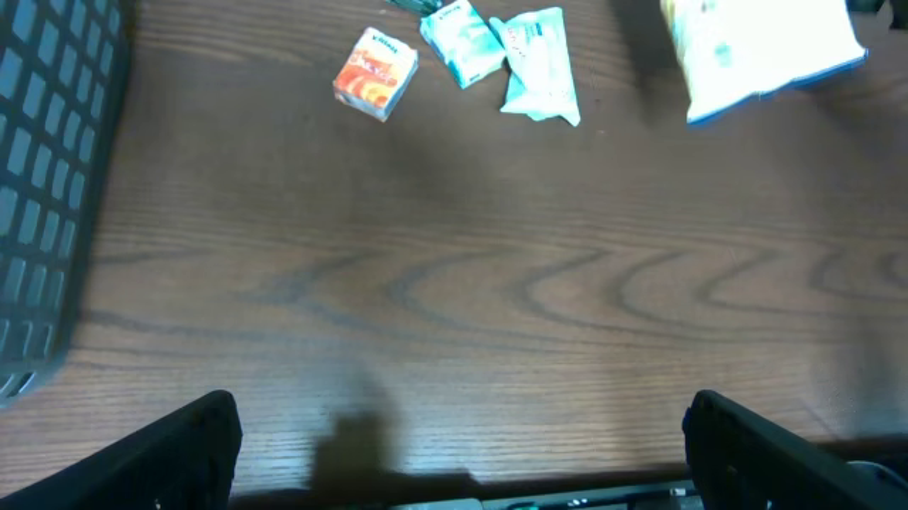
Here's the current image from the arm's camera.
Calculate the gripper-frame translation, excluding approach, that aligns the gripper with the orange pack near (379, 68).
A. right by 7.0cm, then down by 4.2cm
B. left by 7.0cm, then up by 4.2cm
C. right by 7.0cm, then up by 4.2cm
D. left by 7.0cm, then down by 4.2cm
B. left by 7.0cm, then up by 4.2cm
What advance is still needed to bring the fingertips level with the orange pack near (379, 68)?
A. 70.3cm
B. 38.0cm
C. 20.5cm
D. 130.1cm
B. 38.0cm
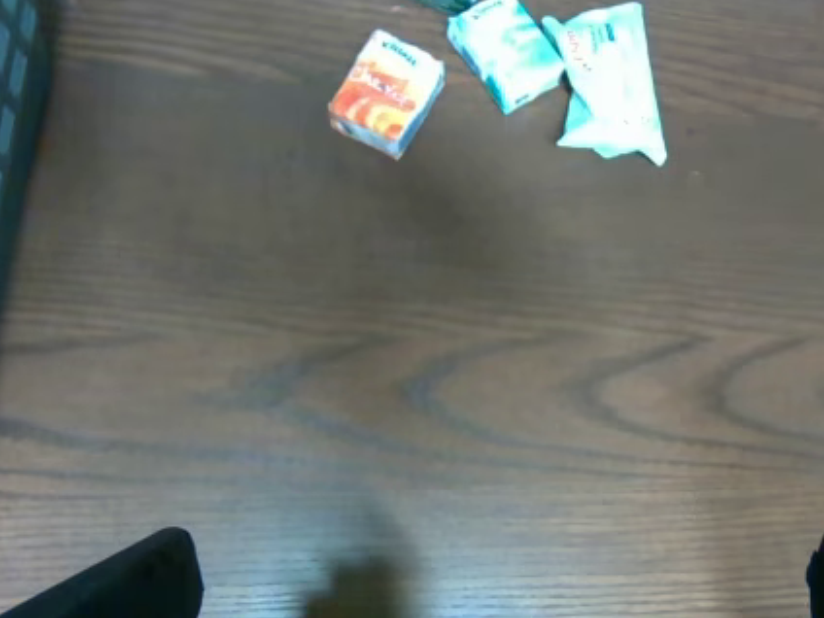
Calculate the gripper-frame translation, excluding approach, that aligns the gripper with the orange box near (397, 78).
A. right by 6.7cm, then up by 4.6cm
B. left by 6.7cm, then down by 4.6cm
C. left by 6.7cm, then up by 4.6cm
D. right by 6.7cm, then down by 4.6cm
C. left by 6.7cm, then up by 4.6cm
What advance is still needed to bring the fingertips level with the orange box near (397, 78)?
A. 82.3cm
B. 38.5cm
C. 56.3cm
B. 38.5cm
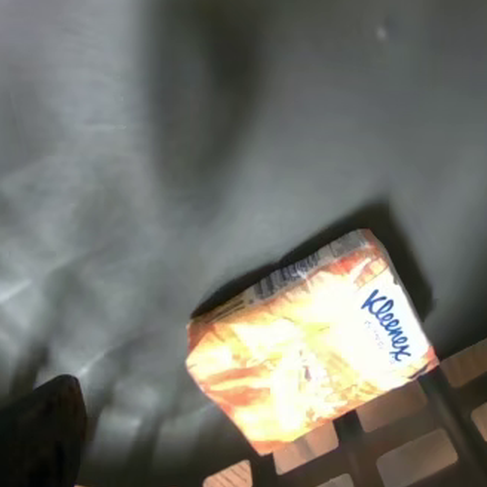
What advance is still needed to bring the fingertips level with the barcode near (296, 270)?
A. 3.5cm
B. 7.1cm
B. 7.1cm
